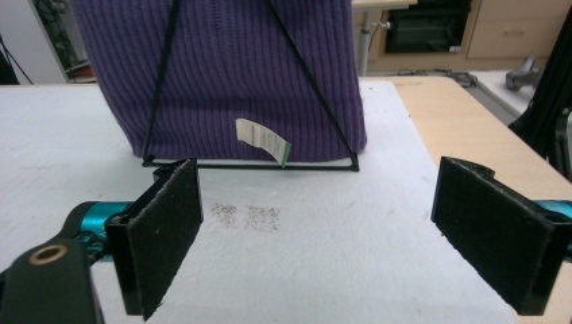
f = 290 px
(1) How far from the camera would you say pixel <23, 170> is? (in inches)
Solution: Roughly 10.8 inches.
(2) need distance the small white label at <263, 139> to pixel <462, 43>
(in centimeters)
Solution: Roughly 272.2 centimeters.
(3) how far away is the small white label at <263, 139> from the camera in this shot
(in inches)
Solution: Roughly 9.4 inches.
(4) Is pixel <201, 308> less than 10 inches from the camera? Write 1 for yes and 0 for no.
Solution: 1
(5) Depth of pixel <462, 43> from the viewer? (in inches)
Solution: Roughly 92.6 inches.
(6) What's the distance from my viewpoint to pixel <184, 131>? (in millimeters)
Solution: Roughly 254 millimeters.
